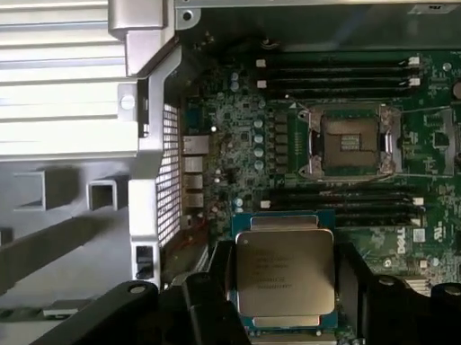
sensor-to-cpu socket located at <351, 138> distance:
13.9 in.
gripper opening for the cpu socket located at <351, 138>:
3.4 in.
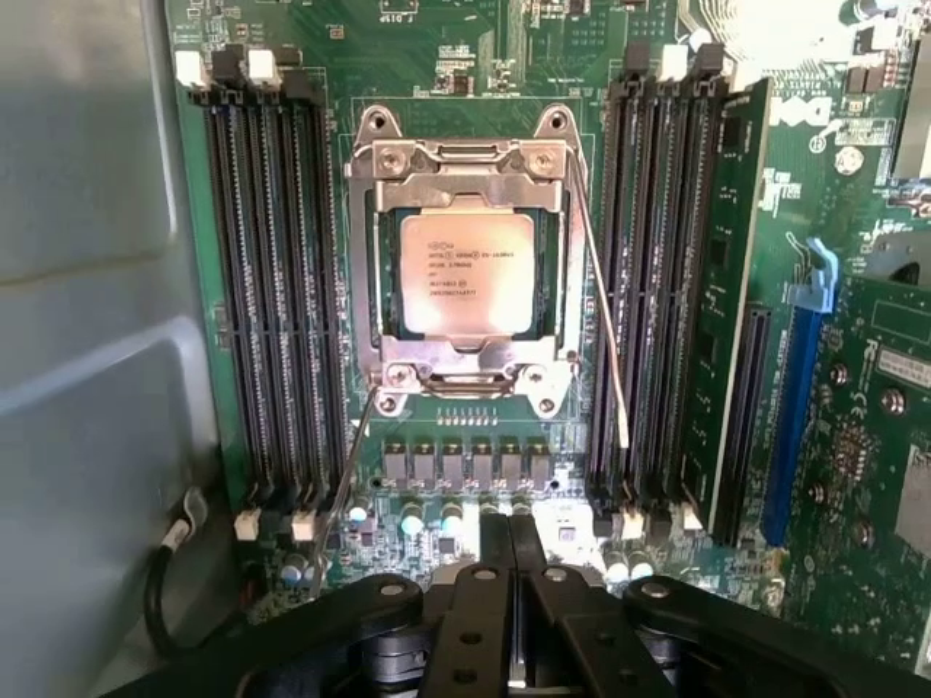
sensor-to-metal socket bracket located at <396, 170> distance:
6.9 in.
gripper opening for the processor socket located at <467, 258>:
1.7 in.
